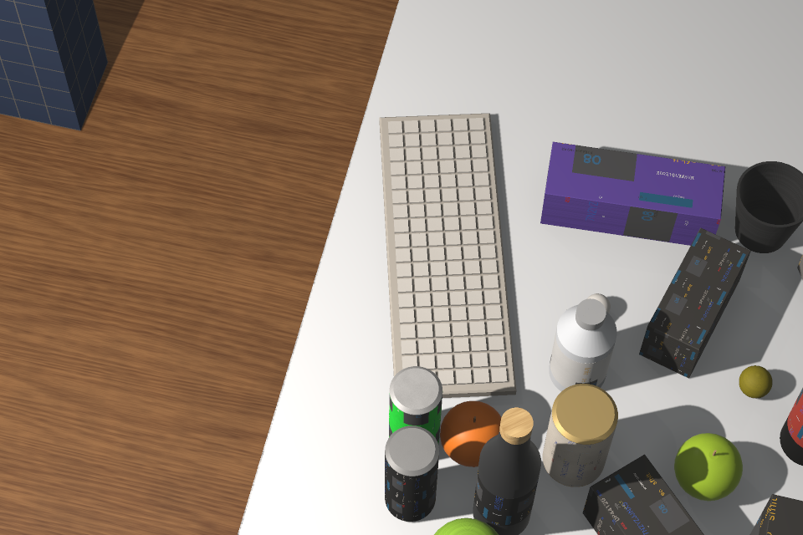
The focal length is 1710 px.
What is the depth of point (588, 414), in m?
1.693
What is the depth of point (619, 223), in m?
1.911
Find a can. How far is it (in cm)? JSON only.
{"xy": [580, 435], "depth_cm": 168.2}
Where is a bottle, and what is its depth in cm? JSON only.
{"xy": [508, 475], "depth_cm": 162.3}
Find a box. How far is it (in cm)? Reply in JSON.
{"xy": [694, 303], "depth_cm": 181.3}
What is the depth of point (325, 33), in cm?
288.1
